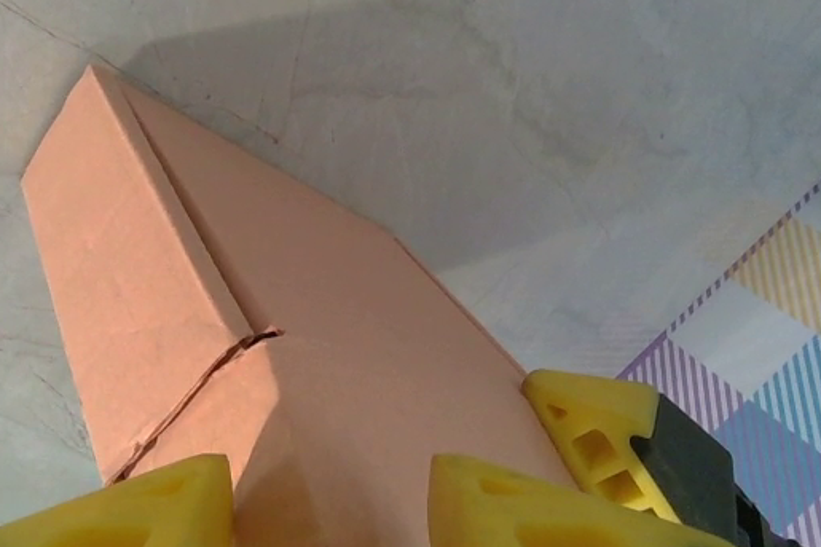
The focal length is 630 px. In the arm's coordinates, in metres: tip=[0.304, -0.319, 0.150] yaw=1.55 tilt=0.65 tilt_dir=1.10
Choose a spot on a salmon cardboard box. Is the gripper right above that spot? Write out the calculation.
Salmon cardboard box: at (193, 299)
Where the gripper would land: (331, 487)
Gap right in the picture ≈ -0.001 m
Gap up in the picture ≈ 0.007 m
Picture right, in the arm's axes = (cos(yaw), sin(yaw)) = (cos(1.55), sin(1.55)) = (0.021, 1.000)
Picture up, in the arm's axes = (-sin(yaw), cos(yaw)) = (-1.000, 0.021)
Move = gap right × picture right + gap up × picture up = -0.001 × (0.021, 1.000) + 0.007 × (-1.000, 0.021) = (-0.007, -0.001) m
Goal = tip + move = (0.304, -0.319) + (-0.007, -0.001) = (0.297, -0.320) m
Length of the move = √((-0.007)² + (-0.001)²) = 0.007 m
Lined up (within 0.02 m)? 0.007 < 0.02, so yes
